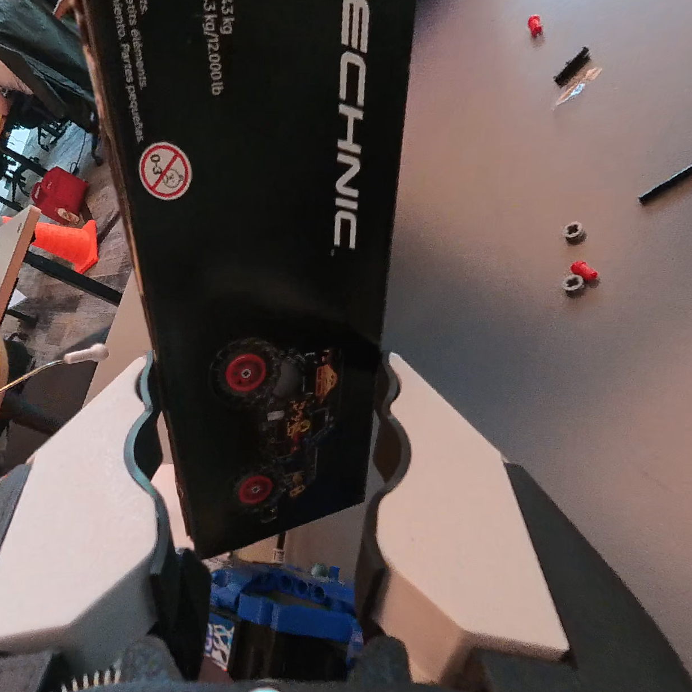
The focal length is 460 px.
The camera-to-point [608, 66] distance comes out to 25.9 centimeters.
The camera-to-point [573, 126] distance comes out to 25.6 centimeters.
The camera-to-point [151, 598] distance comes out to 6.2 centimeters.
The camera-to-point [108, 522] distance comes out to 6.8 centimeters.
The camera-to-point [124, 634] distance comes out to 5.8 centimeters.
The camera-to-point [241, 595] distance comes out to 15.3 centimeters.
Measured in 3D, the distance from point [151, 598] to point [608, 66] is 29.9 centimeters.
